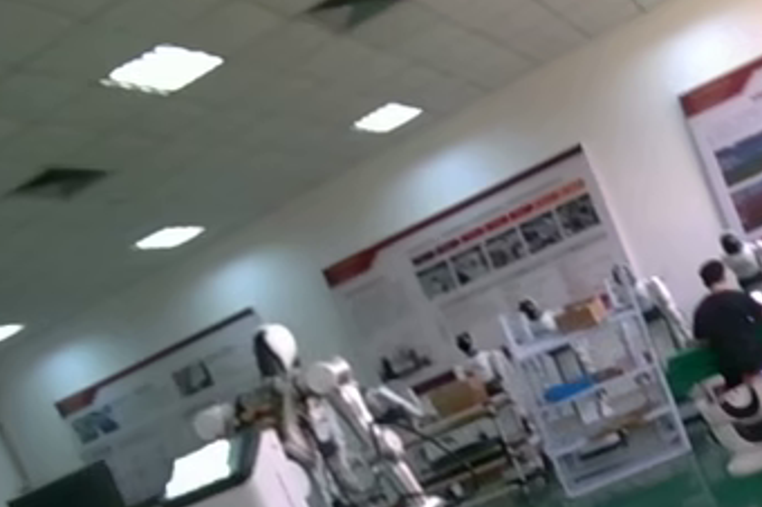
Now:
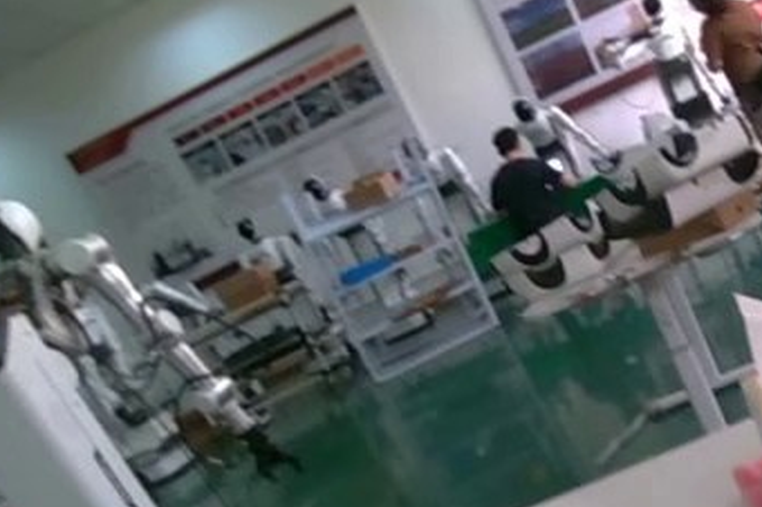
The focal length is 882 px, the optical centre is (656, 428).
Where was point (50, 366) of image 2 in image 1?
[288, 478]
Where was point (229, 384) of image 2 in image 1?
[437, 503]
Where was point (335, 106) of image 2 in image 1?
[554, 233]
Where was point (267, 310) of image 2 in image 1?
[475, 419]
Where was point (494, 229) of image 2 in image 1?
[693, 358]
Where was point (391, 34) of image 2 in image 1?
[611, 170]
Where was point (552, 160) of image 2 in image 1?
[755, 292]
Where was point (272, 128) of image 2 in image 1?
[497, 252]
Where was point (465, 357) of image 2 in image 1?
[654, 478]
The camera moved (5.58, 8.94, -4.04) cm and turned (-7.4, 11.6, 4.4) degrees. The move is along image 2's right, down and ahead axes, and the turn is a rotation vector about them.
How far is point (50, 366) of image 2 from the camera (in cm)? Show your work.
Same point in image 1: (288, 478)
Lens distortion: too large to triangulate
Depth by eye ≈ 215.1 cm
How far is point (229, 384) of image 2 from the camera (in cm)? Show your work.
Same point in image 1: (437, 503)
Lens distortion: small
With the camera's turn undone = (437, 503) rotated by (7.4, -11.6, -4.4) degrees = (238, 415)
Disparity in y = 415 − 384 = 31 px
Pixels from centre = 415 − 428 = -13 px
Depth = (focal length × move down − pixels from centre × move ahead) ÷ disparity = (882 × 8.94 − (-13) × (-4.04)) ÷ 31 = (7885.08 − 52.52) ÷ 31 = 7832.56 ÷ 31 = 252.7 cm
